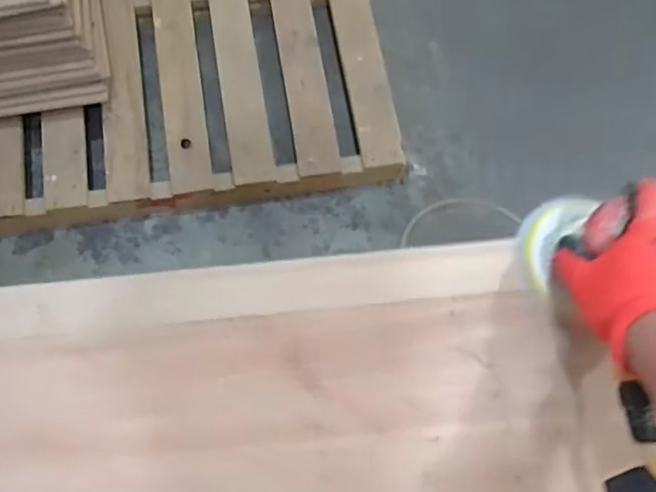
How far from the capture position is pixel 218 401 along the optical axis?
491 millimetres

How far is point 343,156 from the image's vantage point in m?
1.318

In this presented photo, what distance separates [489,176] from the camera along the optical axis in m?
1.456

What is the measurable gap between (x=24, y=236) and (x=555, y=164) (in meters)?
1.277

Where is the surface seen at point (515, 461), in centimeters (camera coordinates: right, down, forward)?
(15.5, 18.5, 50.0)

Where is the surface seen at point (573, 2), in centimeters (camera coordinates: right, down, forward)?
(60.9, -61.8, 156.8)

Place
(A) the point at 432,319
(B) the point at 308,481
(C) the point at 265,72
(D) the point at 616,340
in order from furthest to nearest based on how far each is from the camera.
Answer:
(C) the point at 265,72, (A) the point at 432,319, (B) the point at 308,481, (D) the point at 616,340

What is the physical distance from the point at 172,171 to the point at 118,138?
16.4 cm

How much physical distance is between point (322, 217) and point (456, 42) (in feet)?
1.955

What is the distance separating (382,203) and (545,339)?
35.01 inches

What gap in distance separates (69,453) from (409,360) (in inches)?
12.13

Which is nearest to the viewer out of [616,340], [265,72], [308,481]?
[616,340]

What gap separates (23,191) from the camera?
1213 millimetres

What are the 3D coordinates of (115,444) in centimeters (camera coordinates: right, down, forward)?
(-18.9, 17.6, 47.1)

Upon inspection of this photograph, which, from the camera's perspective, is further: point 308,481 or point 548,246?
point 548,246

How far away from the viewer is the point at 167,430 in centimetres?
48.1

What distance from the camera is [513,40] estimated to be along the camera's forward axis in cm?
154.4

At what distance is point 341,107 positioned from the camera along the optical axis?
1.381m

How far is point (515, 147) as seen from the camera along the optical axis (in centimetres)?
146.7

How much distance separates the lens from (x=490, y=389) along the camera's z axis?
51.5 centimetres

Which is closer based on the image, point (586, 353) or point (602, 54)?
point (586, 353)

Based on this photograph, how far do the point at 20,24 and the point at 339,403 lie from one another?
1006mm

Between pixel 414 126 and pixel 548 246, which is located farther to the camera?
pixel 414 126
